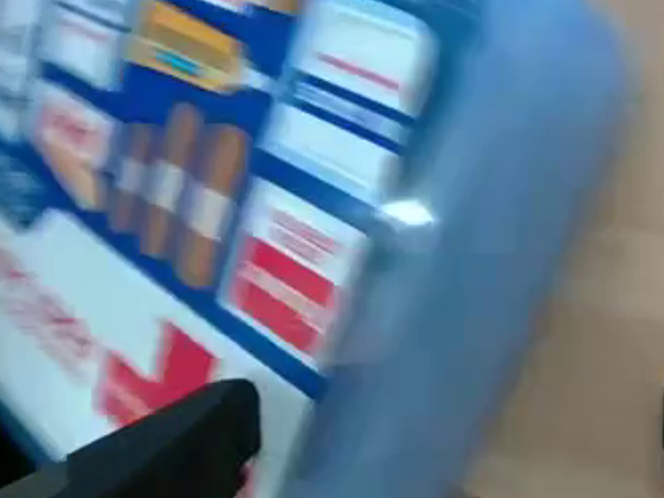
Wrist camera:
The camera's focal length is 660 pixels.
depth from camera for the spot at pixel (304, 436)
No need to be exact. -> Depth: 4 in.
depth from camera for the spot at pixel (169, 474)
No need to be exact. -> Depth: 3 in.
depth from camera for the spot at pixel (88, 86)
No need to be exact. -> Depth: 6 in.
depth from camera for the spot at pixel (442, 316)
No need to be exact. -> Depth: 4 in.
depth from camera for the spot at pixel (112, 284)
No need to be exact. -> Depth: 5 in.
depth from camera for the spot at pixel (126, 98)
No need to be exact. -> Depth: 5 in.
